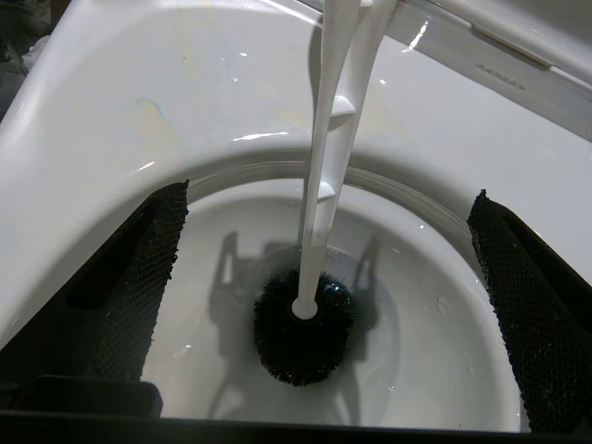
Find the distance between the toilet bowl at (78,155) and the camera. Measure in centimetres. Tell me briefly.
18 cm or so.
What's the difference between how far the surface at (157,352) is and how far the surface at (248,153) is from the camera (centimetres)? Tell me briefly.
Looks like 10 cm.
